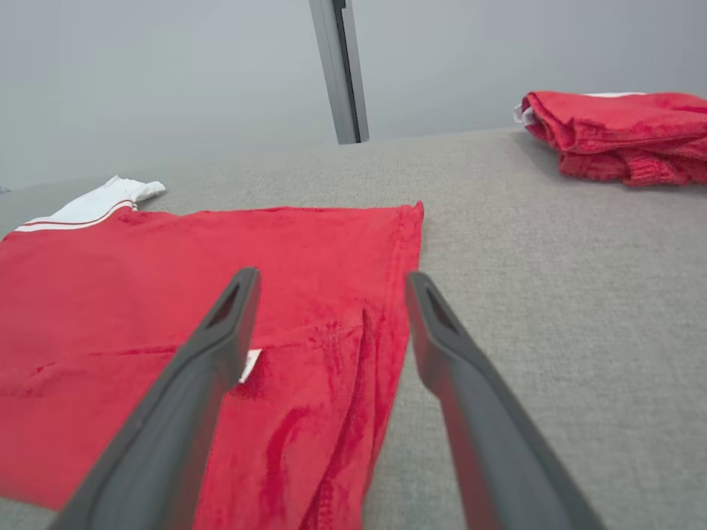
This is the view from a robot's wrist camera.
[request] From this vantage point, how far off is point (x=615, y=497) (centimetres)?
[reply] 14.0 centimetres.
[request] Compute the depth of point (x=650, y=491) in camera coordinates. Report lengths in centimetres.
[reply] 14.0 centimetres.
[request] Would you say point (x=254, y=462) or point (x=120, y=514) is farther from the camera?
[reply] Point (x=254, y=462).
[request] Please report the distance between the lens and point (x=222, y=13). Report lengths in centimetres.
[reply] 61.2 centimetres.
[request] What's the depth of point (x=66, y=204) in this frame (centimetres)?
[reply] 42.9 centimetres.
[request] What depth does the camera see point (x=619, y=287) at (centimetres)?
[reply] 20.7 centimetres.
